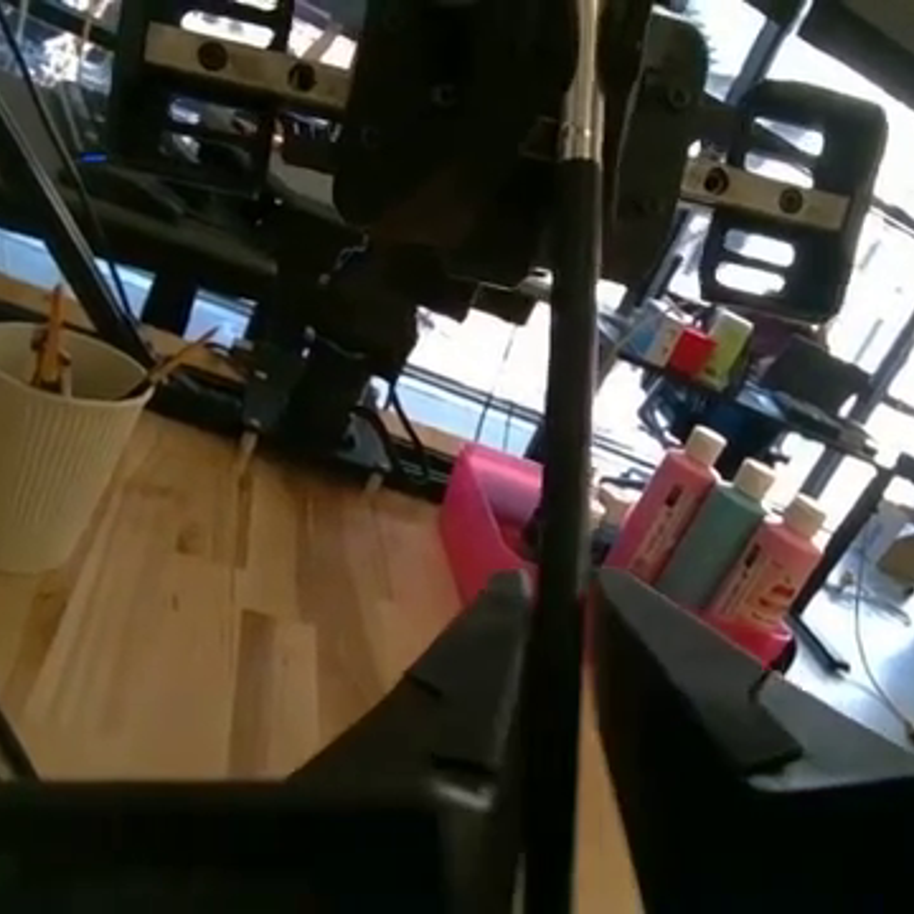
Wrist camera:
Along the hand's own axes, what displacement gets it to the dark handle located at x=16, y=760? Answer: left by 19.8 centimetres, down by 16.8 centimetres, forward by 16.2 centimetres
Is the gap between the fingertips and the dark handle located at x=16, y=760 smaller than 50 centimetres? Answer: yes
